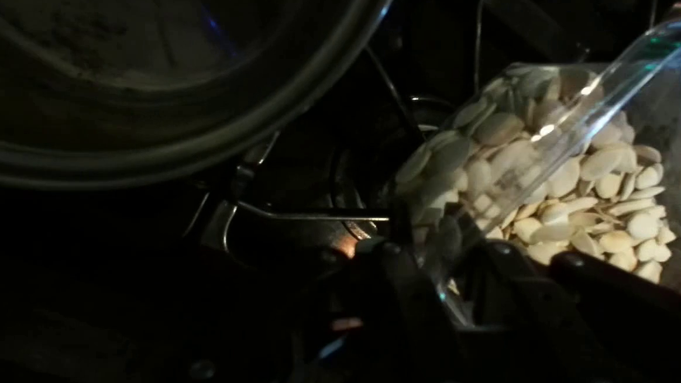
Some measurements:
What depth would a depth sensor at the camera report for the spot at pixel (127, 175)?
12.1 cm.
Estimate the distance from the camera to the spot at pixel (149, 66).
19.3 cm.
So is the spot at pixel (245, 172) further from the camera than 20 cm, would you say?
Yep.
